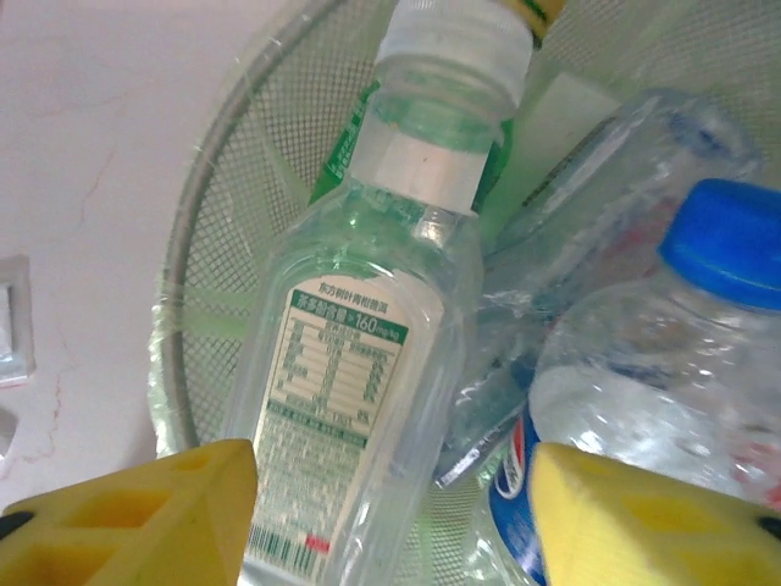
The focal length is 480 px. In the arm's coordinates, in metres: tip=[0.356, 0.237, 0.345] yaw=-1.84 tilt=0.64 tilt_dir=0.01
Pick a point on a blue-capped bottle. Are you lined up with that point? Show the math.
Blue-capped bottle: pixel (683, 366)
Where the gripper would land if it went straight down: (470, 384)
Gap right in the picture: about 0.063 m
Gap up in the picture: about 0.019 m
Picture right, in the arm's axes = (cos(yaw), sin(yaw)) = (cos(-1.84), sin(-1.84)) = (-0.266, -0.964)
Picture up, in the arm's axes = (-sin(yaw), cos(yaw)) = (0.964, -0.266)
Move = gap right * picture right + gap up * picture up = 0.063 * (-0.266, -0.964) + 0.019 * (0.964, -0.266) = (0.002, -0.066) m
Target = tip + move = (0.356, 0.237) + (0.002, -0.066) = (0.358, 0.171) m
Distance to move = sqrt(0.002^2 + (-0.066)^2) = 0.066 m
Lined up (within 0.02 m)? 0.066 >= 0.02, so no
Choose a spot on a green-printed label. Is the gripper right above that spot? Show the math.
Green-printed label: pixel (355, 354)
Where the gripper would land if it went straight down: (470, 384)
Gap right in the picture: about -0.012 m
Gap up in the picture: about 0.023 m
Picture right, in the arm's axes = (cos(yaw), sin(yaw)) = (cos(-1.84), sin(-1.84)) = (-0.266, -0.964)
Picture up, in the arm's axes = (-sin(yaw), cos(yaw)) = (0.964, -0.266)
Move = gap right * picture right + gap up * picture up = -0.012 * (-0.266, -0.964) + 0.023 * (0.964, -0.266) = (0.025, 0.005) m
Target = tip + move = (0.356, 0.237) + (0.025, 0.005) = (0.381, 0.242) m
Distance to move = sqrt(0.025^2 + 0.005^2) = 0.025 m
Lined up (within 0.02 m)? 0.025 >= 0.02, so no
